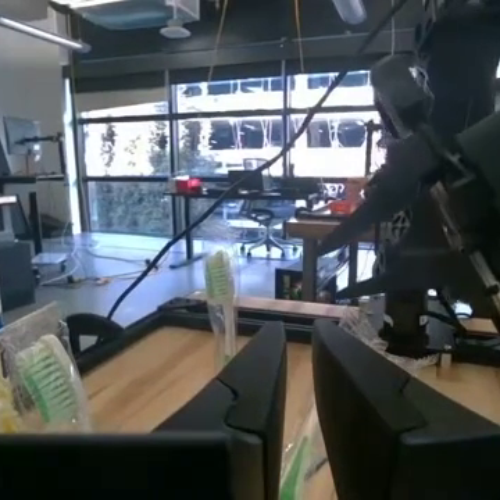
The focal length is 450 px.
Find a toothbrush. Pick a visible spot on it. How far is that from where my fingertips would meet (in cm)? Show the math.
Where the fingertips would meet: pixel (302, 332), depth: about 11.0 cm
Toothbrush: pixel (46, 367), depth: about 15.6 cm
Ahead = object depth - fingertip depth = 15.6 - 11.0 = 4.6 cm
Right of the fingertips: about -8.5 cm
Down from the fingertips: about 2.0 cm
Distance = sqrt(ahead^2 + right^2 + down^2) = sqrt(4.6^2 + (-8.5)^2 + 2.0^2) = 9.9 cm
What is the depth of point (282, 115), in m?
4.580
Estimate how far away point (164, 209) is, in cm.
514.4
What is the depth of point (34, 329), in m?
0.159
